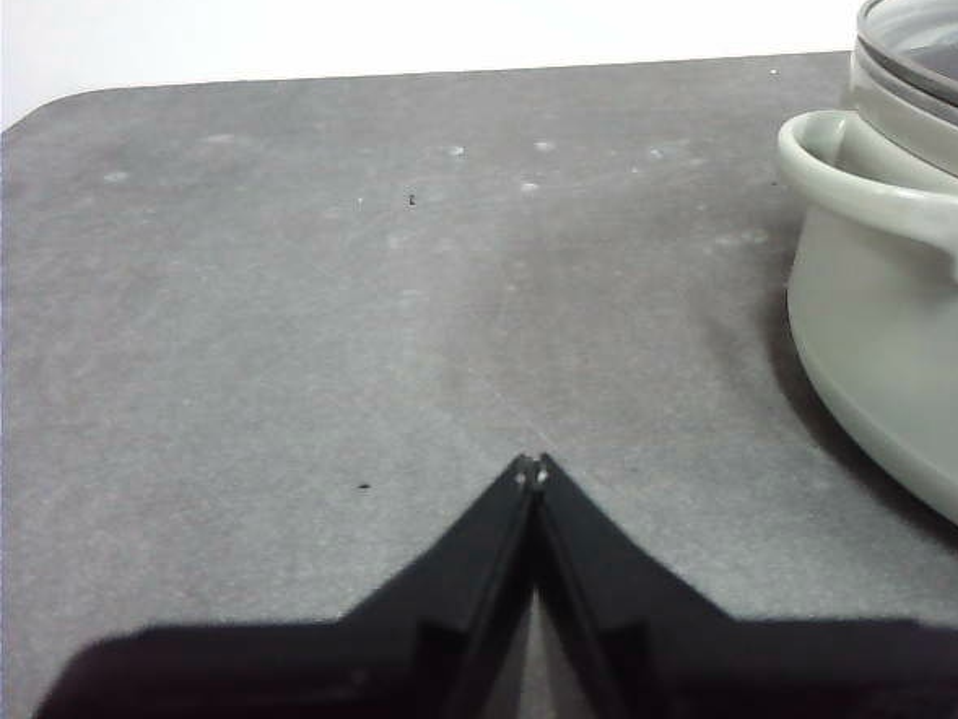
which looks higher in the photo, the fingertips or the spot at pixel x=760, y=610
The fingertips are higher in the photo.
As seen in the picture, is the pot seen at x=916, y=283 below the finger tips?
No.
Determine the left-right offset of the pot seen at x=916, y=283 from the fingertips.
For the pot: 0.108 m to the right.
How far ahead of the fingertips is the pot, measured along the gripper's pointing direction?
0.086 m ahead.
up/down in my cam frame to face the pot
Head up to aim at the pot.
